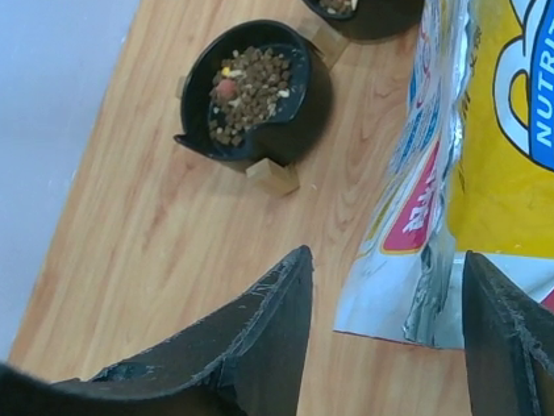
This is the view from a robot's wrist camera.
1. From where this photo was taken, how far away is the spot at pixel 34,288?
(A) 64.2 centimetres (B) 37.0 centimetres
(A)
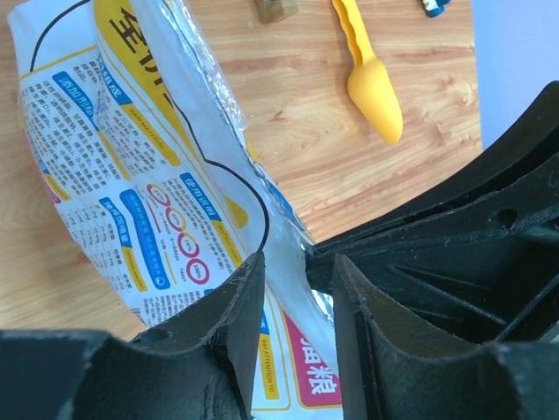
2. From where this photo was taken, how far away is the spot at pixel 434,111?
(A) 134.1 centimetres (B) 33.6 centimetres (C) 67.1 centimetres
(C)
